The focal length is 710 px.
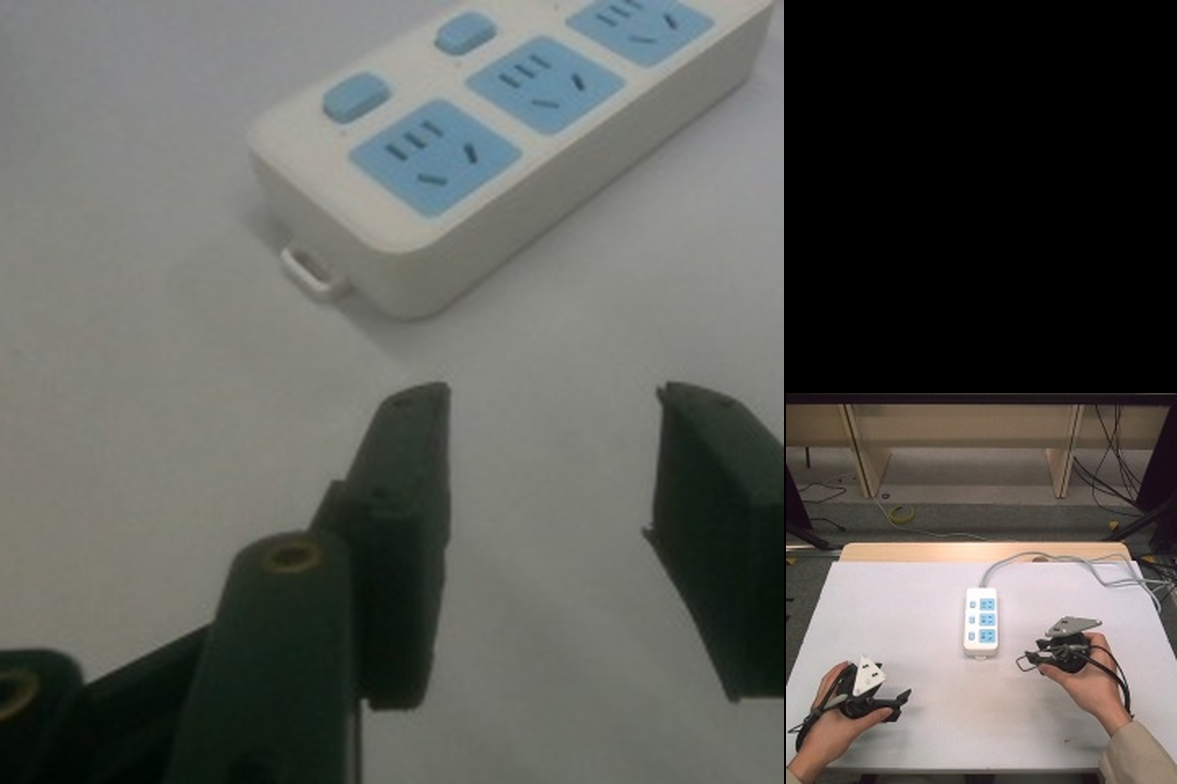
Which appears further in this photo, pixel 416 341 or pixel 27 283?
pixel 27 283

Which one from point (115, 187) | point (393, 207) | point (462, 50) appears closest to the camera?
point (393, 207)

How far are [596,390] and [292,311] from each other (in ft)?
0.28

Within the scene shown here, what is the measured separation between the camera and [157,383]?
19.7cm

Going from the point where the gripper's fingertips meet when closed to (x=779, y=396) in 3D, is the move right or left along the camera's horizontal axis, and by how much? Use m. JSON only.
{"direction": "right", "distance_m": 0.075}

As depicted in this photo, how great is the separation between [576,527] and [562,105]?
115 mm

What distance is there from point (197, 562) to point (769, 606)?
132 millimetres

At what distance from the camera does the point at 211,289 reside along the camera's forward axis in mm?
212

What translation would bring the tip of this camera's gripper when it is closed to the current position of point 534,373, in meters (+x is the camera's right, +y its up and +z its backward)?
(0.013, 0.011, -0.074)

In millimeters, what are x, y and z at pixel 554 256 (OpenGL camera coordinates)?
(47, 40, -203)

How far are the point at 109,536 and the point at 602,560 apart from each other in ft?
0.38

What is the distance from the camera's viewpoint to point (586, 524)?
162mm

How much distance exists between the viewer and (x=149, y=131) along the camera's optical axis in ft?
0.82

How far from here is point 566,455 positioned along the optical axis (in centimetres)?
17.1

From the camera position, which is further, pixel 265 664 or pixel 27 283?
pixel 27 283

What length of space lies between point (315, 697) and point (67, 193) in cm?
22.4

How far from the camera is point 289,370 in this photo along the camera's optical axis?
194 mm

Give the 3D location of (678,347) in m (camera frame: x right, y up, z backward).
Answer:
(0.077, 0.012, -0.182)

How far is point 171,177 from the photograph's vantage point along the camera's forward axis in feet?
0.78

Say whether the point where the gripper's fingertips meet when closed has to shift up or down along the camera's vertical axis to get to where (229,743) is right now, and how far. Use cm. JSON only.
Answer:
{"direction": "down", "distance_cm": 1.8}

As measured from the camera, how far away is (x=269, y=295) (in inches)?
8.18

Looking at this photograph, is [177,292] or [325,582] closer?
[325,582]

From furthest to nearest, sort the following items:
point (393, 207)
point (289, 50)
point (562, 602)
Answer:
point (289, 50), point (393, 207), point (562, 602)

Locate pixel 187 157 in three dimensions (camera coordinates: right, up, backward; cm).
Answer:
(-6.5, 7.6, -24.1)

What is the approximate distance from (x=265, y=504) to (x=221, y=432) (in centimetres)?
2.4

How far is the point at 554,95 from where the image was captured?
0.19 m

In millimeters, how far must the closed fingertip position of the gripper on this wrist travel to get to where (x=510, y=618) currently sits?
61
